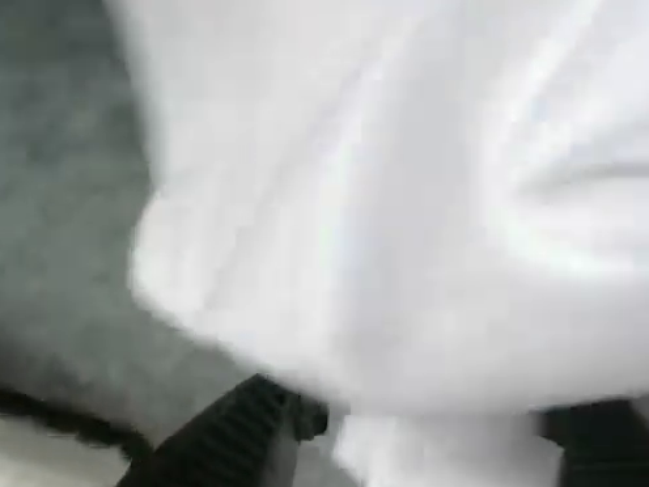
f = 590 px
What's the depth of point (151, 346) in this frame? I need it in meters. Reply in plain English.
Point (151, 346) lies at roughly 0.17m from the camera.

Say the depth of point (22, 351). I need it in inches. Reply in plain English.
Along the camera's viewing axis, point (22, 351) is 7in out.

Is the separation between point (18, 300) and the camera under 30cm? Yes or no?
Yes

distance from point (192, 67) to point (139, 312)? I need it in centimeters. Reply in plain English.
In the real scene, point (192, 67) and point (139, 312) are separated by 7cm, point to point.

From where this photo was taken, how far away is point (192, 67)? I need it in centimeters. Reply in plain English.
In camera coordinates, point (192, 67) has a depth of 12cm.

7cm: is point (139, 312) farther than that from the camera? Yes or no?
Yes

